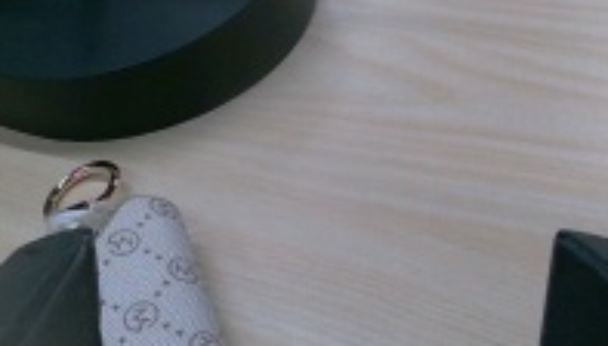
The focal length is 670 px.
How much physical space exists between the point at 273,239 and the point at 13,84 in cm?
10.8

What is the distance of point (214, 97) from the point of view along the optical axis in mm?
241

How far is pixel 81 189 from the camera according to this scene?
226 mm

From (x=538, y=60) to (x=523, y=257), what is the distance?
0.083m

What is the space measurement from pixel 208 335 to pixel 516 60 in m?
0.147

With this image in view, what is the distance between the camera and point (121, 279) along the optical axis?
16.6cm

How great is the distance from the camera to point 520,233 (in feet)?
0.625

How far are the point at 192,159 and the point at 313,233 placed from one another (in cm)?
5.5

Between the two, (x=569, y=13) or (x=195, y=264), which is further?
(x=569, y=13)

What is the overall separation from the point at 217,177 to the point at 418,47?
89 millimetres

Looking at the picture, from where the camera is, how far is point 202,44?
226 mm

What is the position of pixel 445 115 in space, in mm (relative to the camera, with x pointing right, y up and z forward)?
(46, 18, 226)

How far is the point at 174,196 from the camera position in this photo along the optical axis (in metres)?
0.218

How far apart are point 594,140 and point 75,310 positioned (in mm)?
173

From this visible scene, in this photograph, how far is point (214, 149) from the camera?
0.756ft

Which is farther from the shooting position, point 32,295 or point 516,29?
point 516,29

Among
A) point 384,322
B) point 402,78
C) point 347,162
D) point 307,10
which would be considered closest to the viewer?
point 384,322

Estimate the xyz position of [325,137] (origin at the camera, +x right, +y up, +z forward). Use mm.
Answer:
(7, 11, 227)

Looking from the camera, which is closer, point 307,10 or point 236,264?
point 236,264

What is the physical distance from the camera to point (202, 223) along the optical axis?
0.209 metres

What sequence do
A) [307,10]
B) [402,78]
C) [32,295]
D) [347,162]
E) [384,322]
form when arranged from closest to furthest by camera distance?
[32,295] → [384,322] → [347,162] → [402,78] → [307,10]

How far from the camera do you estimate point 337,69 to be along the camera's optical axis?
0.249 metres

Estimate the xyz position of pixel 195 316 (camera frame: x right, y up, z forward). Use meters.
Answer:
(-0.027, -0.035, 0.160)
